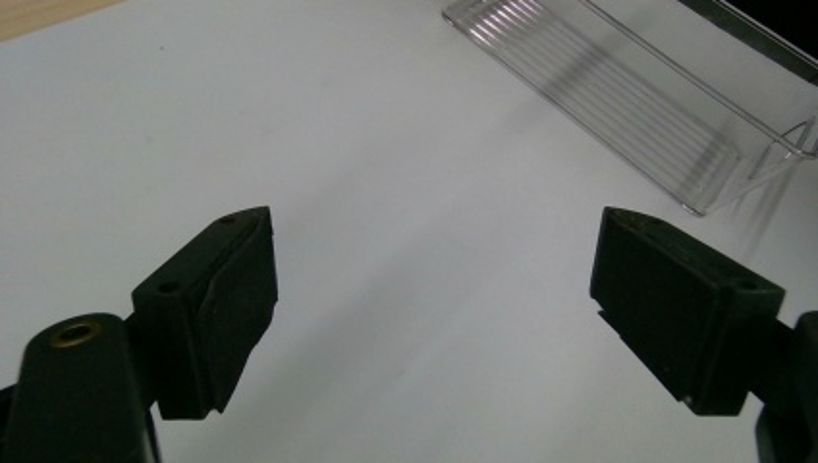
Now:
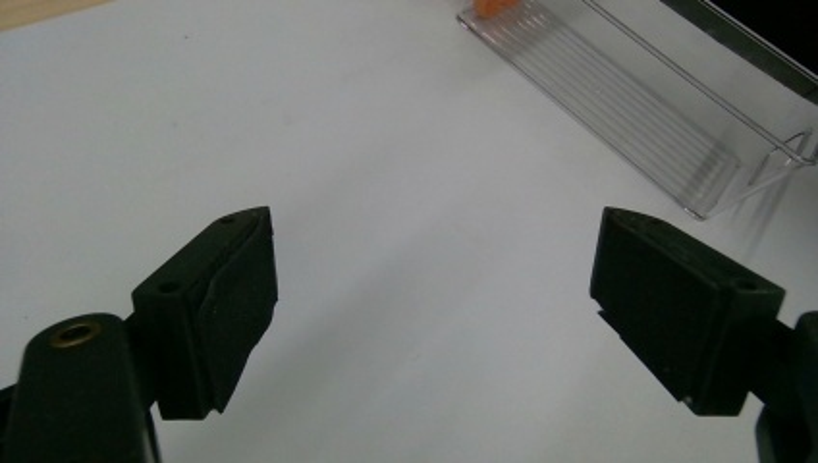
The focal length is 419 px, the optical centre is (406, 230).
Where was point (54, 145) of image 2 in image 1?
[29, 163]
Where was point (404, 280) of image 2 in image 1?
[388, 291]
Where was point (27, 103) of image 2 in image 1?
[0, 120]
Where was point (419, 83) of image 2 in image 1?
[404, 85]
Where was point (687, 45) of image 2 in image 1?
[685, 33]
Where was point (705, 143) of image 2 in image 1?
[704, 135]
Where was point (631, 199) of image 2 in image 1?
[629, 198]
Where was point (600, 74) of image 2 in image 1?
[594, 67]
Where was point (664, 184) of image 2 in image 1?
[661, 180]
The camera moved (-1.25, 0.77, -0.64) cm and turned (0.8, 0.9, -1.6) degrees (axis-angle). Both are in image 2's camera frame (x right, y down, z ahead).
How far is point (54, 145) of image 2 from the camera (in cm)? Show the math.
In image 1: (29, 163)
Lens distortion: small
Corrected for the turn = (29, 163) rotated by (-0.8, -0.9, 1.6) degrees = (20, 157)
Parallax in x = 20 - 54 = -34 px
Pixels from centre = 20 - 406 = -386 px
Depth = (focal length · move right - pixels from centre · move ahead) / parallax = (419 · (-1.25) - (-386) · (-0.64)) / (-34) = (-523.75 - 247.04) / (-34) = -770.79 / (-34) = 22.7 cm
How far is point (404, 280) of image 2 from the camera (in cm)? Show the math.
In image 1: (388, 291)
Lens distortion: small
Corrected for the turn = (388, 291) rotated by (-0.8, -0.9, 1.6) degrees = (380, 296)
Parallax in x = 380 - 404 = -24 px
Pixels from centre = 380 - 406 = -26 px
Depth = (focal length · move right - pixels from centre · move ahead) / parallax = (419 · (-1.25) - (-26) · (-0.64)) / (-24) = (-523.75 - 16.64) / (-24) = -540.39 / (-24) = 22.5 cm
